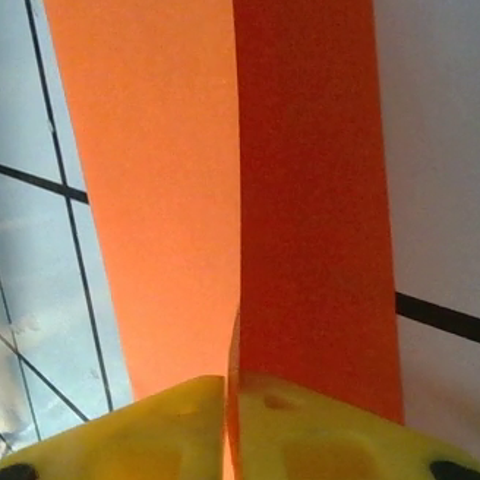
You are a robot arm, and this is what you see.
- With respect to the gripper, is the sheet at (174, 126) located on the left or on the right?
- Left for the sheet at (174, 126).
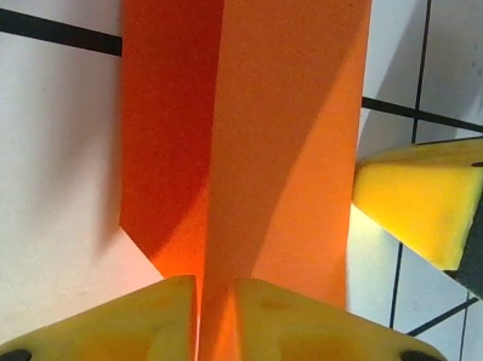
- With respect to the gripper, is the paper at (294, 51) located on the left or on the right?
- Right for the paper at (294, 51).
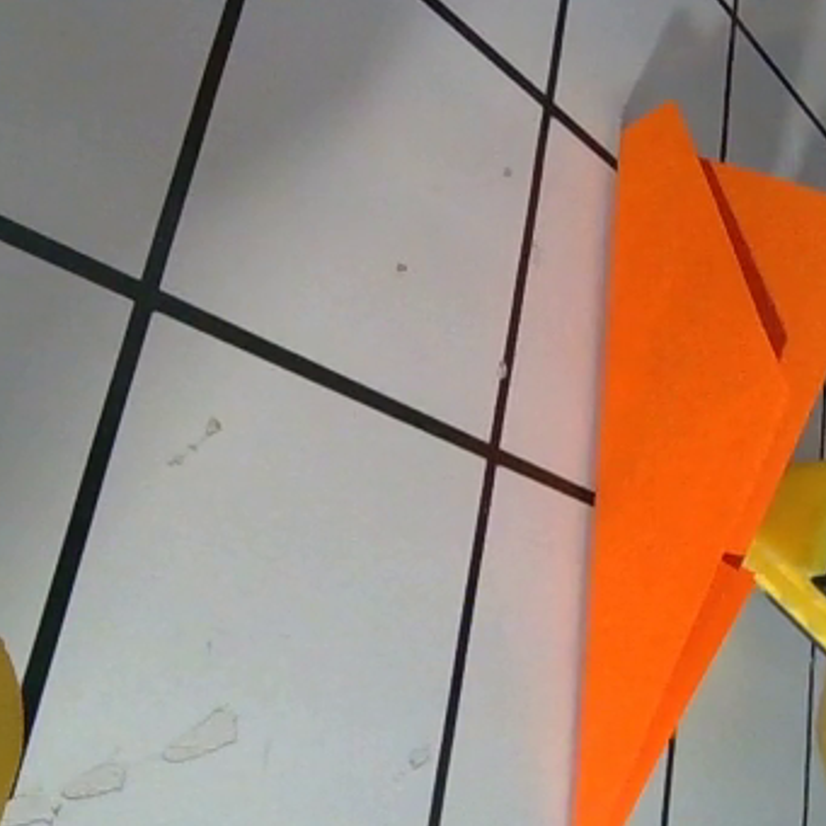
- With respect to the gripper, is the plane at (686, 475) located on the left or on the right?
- Right for the plane at (686, 475).
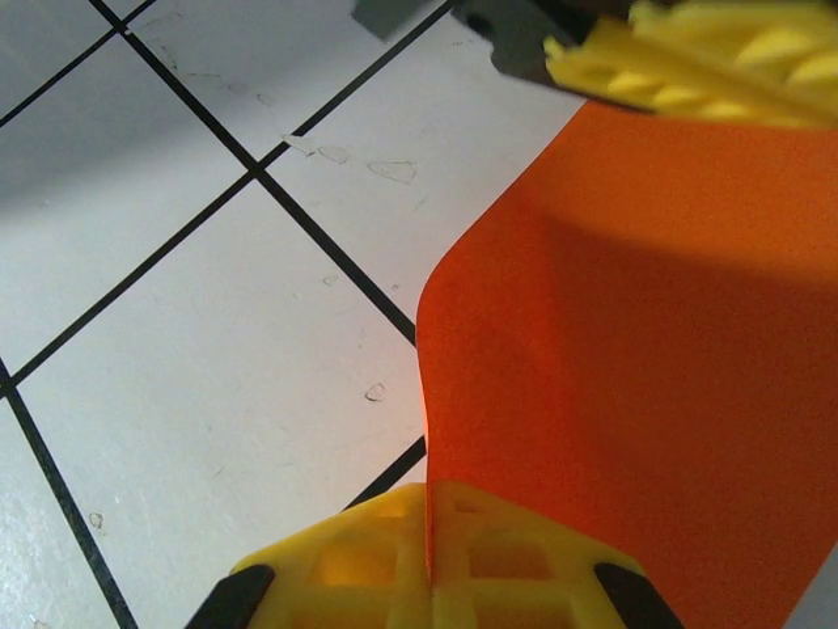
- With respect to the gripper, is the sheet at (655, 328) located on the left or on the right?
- Right for the sheet at (655, 328).
